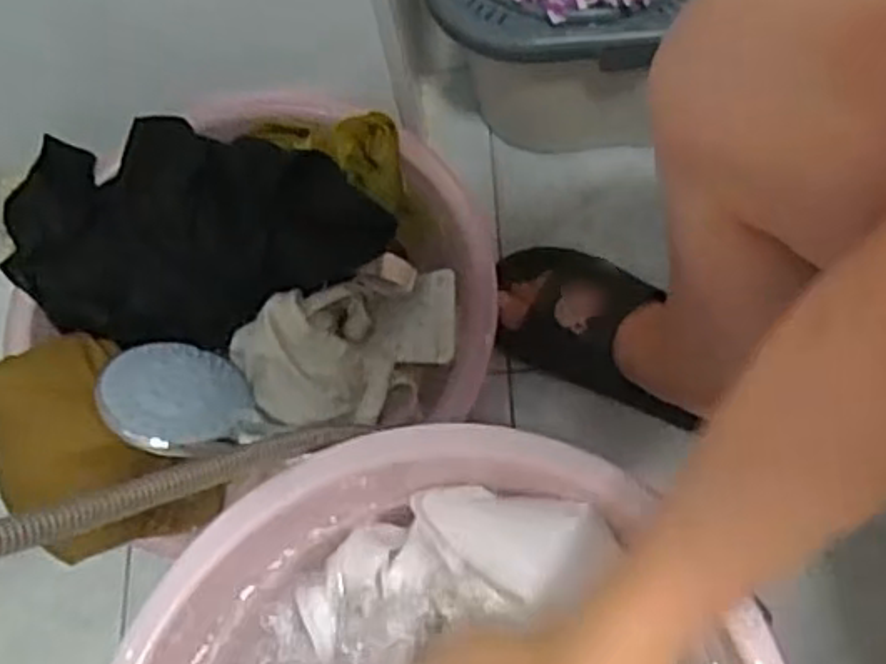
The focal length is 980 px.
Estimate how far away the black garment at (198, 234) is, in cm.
69.4
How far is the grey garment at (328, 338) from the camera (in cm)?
67.4
